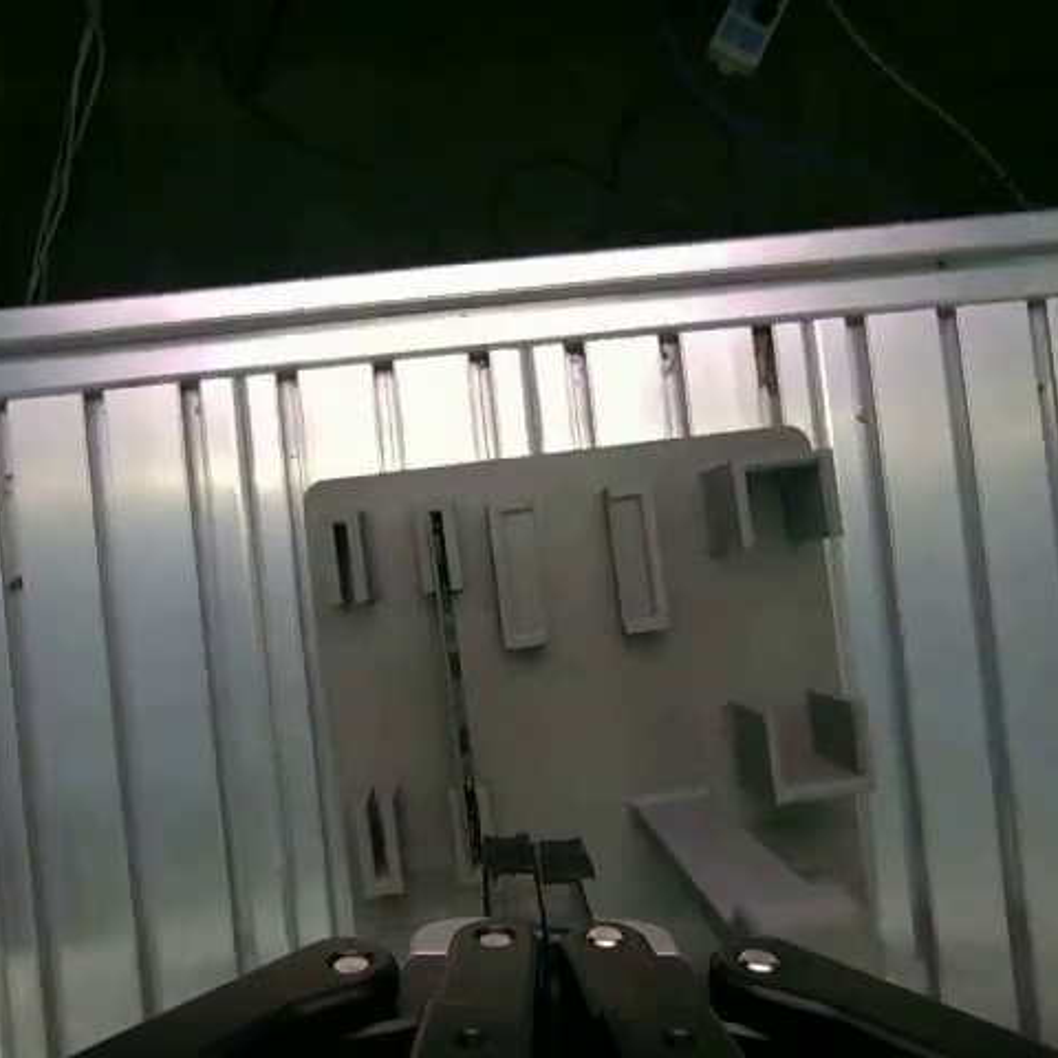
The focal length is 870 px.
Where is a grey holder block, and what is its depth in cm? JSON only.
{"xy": [785, 765], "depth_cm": 33.6}
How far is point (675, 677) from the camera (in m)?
0.35
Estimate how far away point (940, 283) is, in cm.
36.6
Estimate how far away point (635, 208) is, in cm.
119.9
